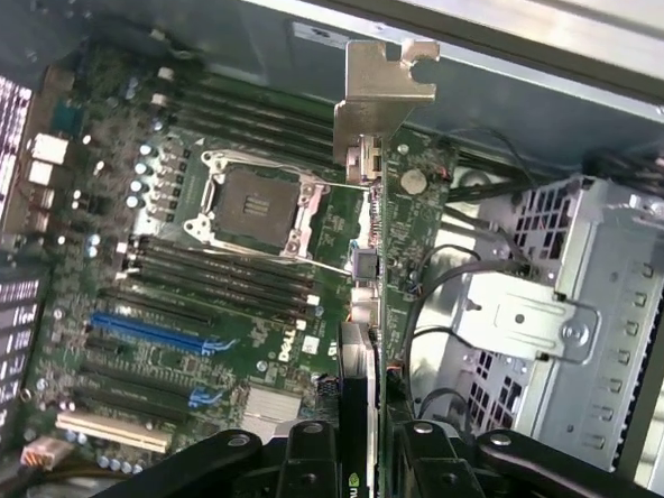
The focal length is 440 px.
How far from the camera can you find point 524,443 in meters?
0.095

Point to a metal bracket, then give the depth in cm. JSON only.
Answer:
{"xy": [381, 94], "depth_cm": 11.8}

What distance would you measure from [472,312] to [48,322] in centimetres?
32.0

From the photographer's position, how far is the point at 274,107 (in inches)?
13.61

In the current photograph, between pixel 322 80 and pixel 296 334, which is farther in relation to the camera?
pixel 296 334

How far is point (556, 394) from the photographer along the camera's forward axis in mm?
272

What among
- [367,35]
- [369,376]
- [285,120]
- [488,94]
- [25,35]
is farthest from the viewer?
[285,120]

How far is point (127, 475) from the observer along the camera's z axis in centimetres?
34.3

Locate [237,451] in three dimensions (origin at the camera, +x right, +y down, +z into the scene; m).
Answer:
(-0.020, 0.043, 0.093)

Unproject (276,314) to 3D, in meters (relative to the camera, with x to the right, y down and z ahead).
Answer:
(-0.043, 0.052, 0.346)

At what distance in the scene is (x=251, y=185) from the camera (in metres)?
0.346

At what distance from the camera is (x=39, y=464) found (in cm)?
31.4

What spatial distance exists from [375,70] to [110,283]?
0.303m

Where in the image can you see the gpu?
[366,265]

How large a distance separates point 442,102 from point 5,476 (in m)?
0.404

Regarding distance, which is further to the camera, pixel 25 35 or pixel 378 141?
pixel 25 35

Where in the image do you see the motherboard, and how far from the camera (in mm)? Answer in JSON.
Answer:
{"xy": [208, 280], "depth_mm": 346}

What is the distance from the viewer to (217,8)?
0.762ft

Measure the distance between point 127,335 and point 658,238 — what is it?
380 mm

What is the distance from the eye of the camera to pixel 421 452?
0.303 feet

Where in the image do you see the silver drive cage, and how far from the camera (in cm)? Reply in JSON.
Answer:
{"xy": [566, 313], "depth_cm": 27.1}

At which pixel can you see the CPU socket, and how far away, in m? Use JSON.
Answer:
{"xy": [252, 206], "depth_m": 0.346}
